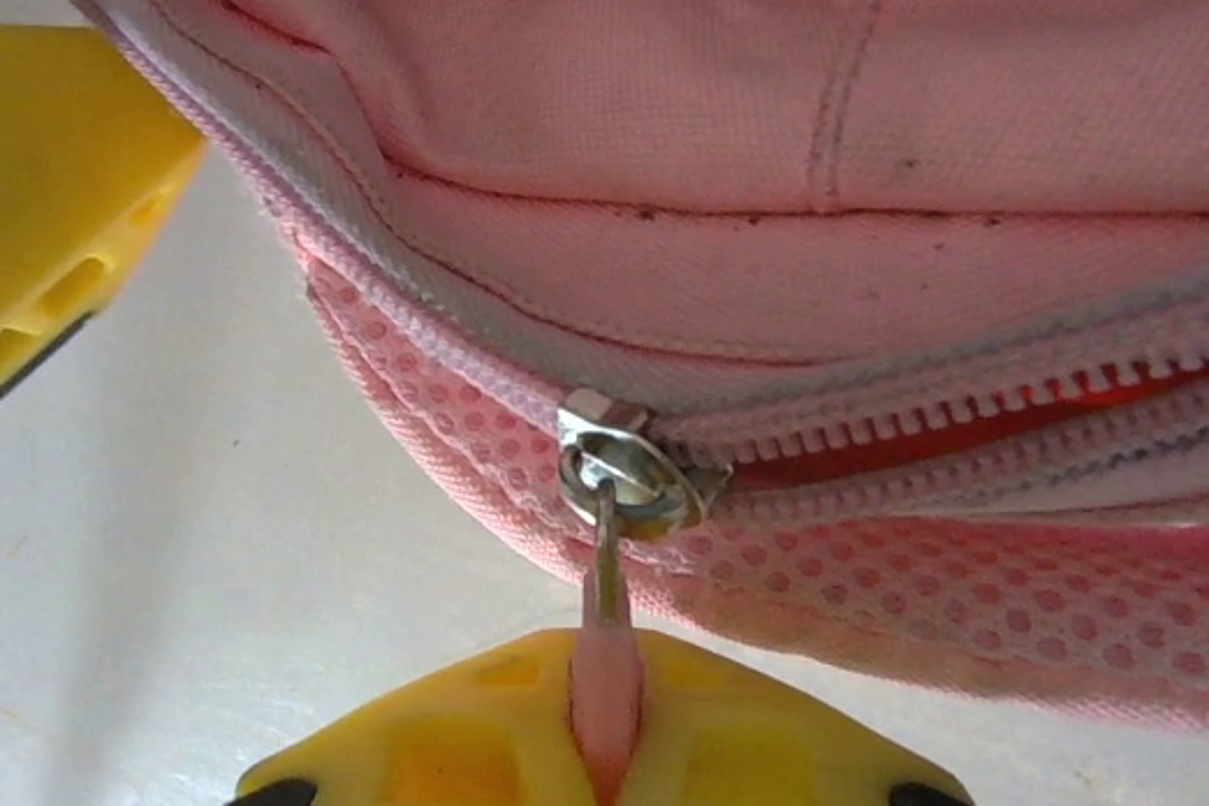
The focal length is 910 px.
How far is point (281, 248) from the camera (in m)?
0.20
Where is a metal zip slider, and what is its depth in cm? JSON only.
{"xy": [663, 496], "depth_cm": 10.8}
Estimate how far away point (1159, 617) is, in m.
0.11
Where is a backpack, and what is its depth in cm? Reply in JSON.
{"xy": [955, 404], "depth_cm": 10.7}
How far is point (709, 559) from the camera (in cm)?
12.5
